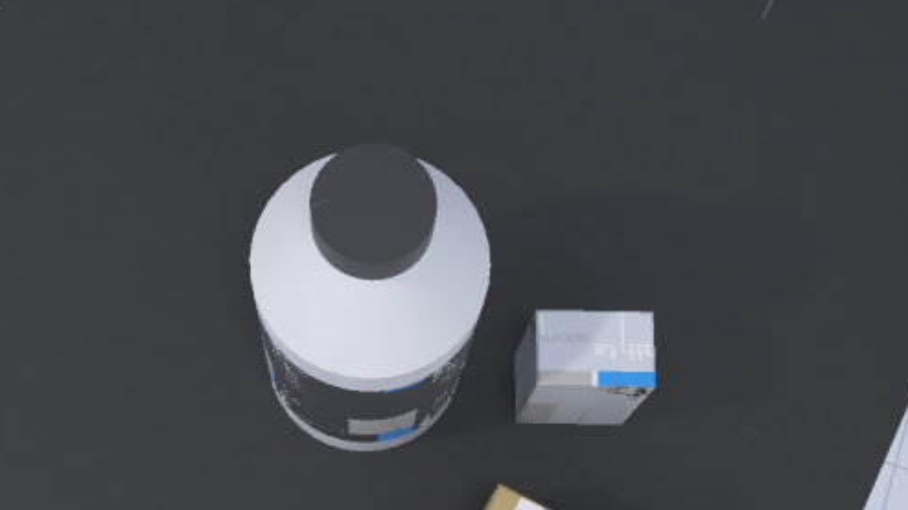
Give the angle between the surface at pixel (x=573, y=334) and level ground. ~0 degrees
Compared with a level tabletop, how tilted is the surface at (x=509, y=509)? ~0 degrees
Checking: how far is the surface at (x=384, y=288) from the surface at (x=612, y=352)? ~10 centimetres
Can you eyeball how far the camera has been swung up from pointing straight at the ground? ~18 degrees
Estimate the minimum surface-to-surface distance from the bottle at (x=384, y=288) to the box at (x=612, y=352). ~2 centimetres
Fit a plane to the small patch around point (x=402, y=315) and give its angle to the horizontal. ~58 degrees
